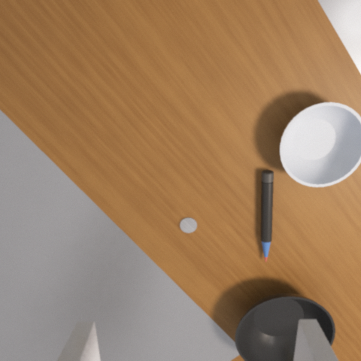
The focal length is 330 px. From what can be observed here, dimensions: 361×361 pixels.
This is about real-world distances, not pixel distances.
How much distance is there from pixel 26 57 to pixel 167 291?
323 mm

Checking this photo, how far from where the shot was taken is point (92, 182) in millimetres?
396

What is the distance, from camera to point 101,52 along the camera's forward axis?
344mm

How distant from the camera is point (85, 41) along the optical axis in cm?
34.0

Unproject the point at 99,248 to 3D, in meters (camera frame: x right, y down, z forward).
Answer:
(-0.102, 0.086, 0.430)

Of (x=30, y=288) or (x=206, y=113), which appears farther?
(x=30, y=288)

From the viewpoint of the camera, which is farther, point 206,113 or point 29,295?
point 29,295

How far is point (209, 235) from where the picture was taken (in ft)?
1.367

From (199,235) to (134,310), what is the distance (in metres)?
0.150

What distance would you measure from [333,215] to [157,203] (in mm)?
214

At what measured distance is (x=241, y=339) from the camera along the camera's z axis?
443 millimetres

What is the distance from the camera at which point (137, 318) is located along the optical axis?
46.9 centimetres

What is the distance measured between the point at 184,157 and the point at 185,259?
13.9 centimetres

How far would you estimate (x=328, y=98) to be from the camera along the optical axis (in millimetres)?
350

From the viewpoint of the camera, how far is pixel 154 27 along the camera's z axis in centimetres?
33.3

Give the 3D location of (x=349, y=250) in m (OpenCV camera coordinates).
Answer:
(0.216, 0.090, 0.418)
